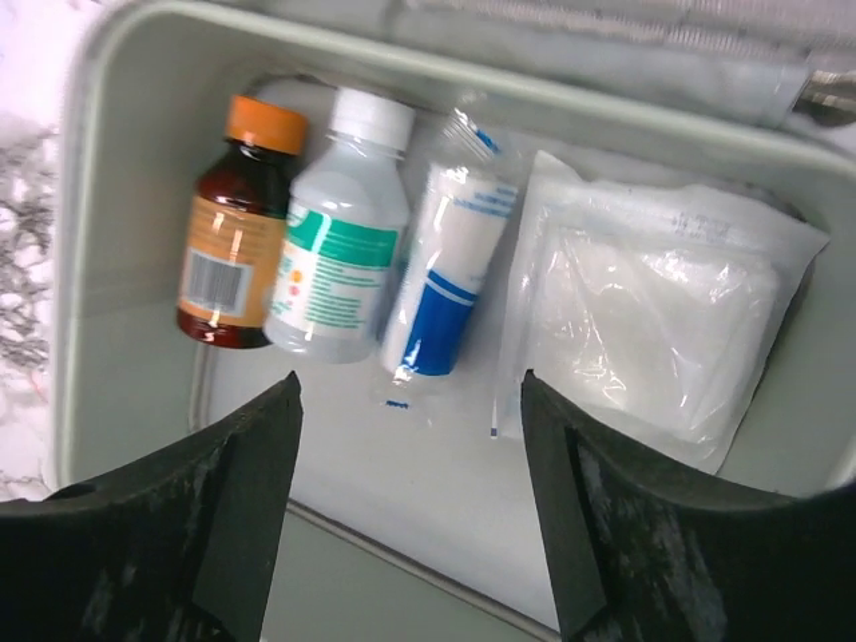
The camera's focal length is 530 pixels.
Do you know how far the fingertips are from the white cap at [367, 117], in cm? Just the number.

10.1

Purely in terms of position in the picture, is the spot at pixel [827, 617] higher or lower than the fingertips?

lower

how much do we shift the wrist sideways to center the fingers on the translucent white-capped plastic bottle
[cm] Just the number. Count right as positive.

-2.2

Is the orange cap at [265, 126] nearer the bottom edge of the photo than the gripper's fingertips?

no

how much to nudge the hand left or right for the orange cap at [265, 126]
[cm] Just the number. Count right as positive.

-5.7

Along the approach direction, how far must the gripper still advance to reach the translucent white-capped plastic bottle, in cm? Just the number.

7.0

